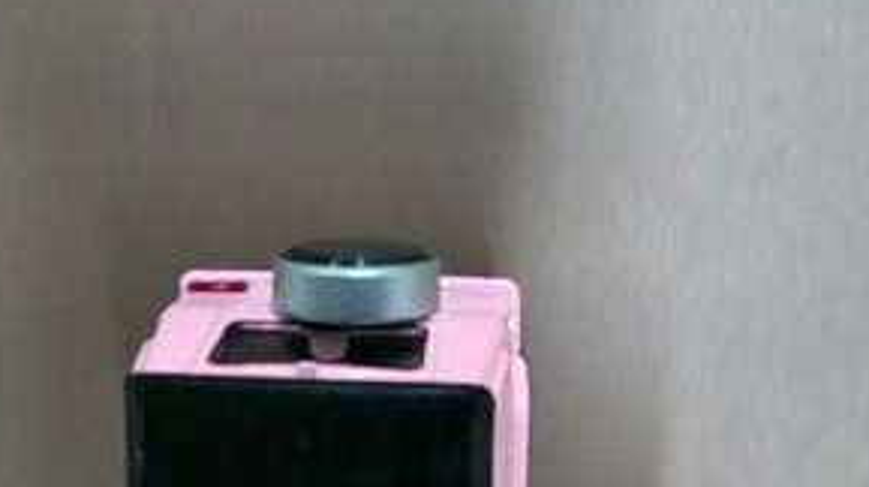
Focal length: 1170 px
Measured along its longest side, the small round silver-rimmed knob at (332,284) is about 19 mm.
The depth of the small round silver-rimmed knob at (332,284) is 134 mm.
